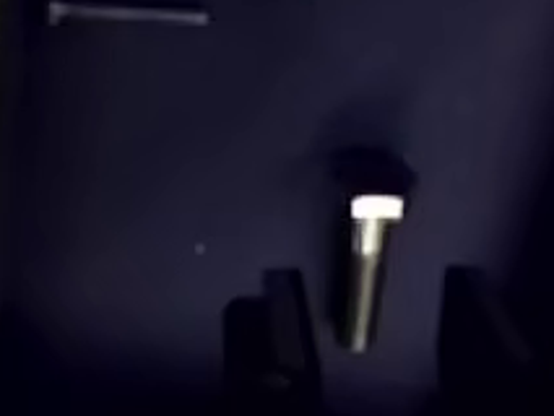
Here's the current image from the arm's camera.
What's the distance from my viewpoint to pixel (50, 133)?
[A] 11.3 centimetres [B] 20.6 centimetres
B
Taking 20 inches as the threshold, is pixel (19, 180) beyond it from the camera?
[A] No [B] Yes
A
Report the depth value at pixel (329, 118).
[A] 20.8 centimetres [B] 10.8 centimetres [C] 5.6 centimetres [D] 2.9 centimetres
A
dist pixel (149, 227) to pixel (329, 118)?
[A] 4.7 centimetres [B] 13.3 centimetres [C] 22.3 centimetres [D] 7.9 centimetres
A
